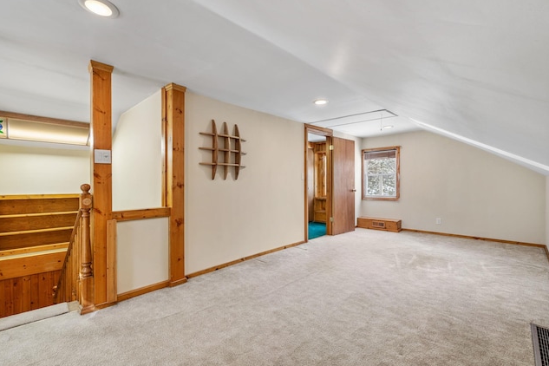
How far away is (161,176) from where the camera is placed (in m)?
2.91

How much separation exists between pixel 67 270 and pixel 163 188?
77.1 inches

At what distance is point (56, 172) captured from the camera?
4488 millimetres

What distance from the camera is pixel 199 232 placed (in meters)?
3.06

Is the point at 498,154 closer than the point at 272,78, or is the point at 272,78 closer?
the point at 272,78

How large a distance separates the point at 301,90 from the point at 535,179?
4313 millimetres

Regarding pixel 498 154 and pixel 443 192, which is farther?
pixel 443 192

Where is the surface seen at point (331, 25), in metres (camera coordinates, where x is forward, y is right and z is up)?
(1.13, 0.25, 0.69)

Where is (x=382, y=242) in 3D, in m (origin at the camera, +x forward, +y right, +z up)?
(4.60, 1.92, -1.06)

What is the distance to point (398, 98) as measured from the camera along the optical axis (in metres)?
2.27

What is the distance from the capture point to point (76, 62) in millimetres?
2276

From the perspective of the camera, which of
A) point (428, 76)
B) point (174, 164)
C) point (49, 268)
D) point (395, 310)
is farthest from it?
point (49, 268)

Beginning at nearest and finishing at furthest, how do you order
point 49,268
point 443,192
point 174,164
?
point 174,164
point 49,268
point 443,192

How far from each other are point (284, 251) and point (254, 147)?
5.55 feet

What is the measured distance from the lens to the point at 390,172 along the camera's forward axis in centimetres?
598

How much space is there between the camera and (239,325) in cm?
198

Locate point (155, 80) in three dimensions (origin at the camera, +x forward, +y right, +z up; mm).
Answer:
(2683, -1241, 1072)

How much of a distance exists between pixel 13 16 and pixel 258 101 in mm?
2248

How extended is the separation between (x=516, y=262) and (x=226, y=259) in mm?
3876

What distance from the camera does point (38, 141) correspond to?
13.5 feet

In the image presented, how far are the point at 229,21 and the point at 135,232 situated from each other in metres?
2.06

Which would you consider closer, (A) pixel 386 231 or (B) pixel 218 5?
(B) pixel 218 5

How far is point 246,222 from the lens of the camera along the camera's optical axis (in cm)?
362
